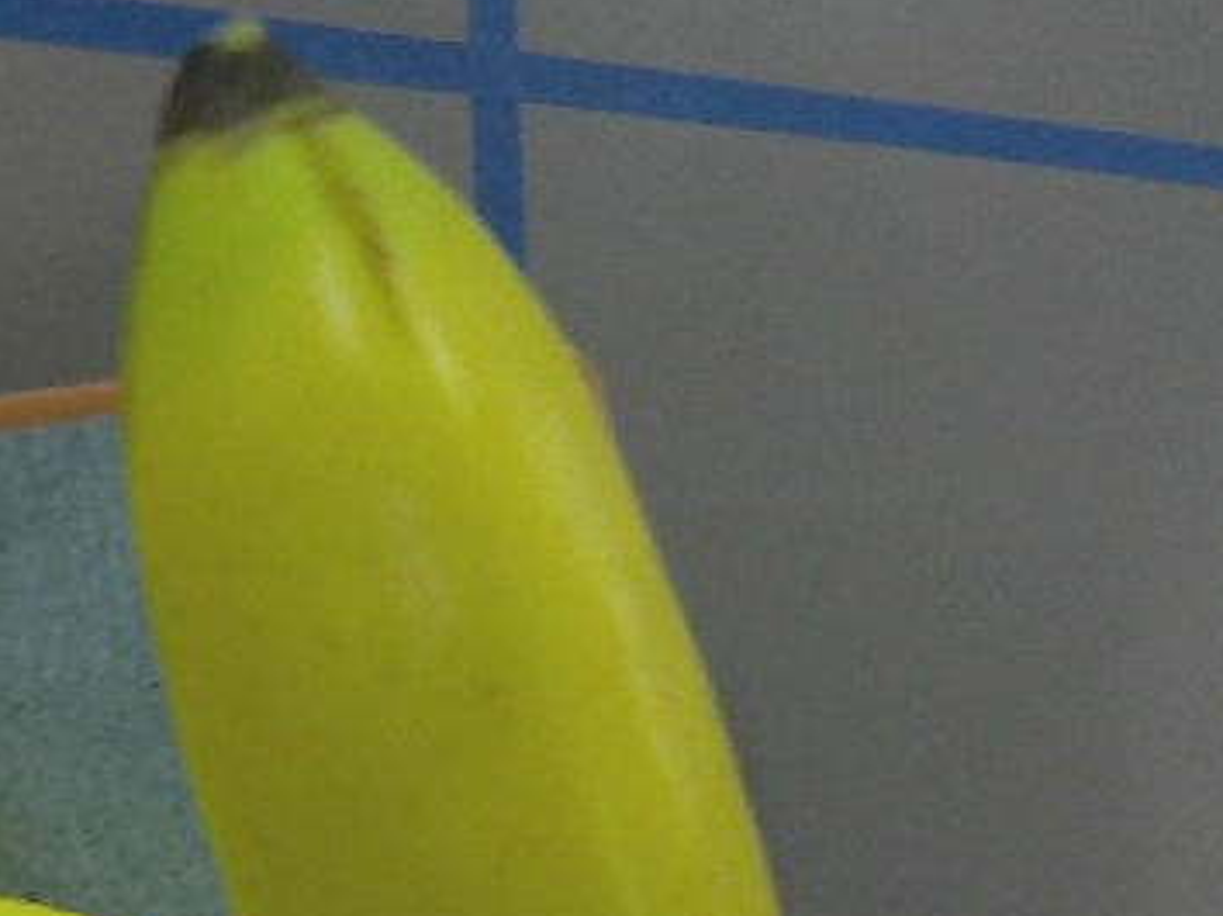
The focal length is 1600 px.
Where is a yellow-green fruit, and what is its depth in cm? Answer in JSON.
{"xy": [447, 724], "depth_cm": 11.6}
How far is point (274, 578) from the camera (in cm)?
12.0
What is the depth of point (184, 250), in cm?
12.9
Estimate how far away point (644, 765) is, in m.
0.12
